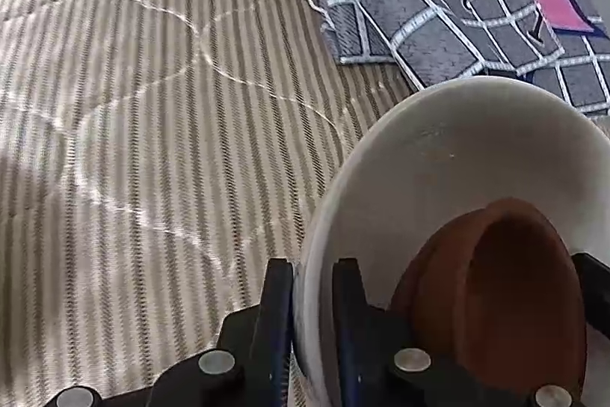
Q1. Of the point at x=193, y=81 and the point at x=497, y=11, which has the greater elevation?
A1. The point at x=497, y=11

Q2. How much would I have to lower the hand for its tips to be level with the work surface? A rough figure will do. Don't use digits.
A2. Three inches

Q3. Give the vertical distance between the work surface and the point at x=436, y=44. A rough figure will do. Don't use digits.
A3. Two inches

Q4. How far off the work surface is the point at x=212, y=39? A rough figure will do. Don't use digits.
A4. Zero inches

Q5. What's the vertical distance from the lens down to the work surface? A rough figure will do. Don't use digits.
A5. Eight inches

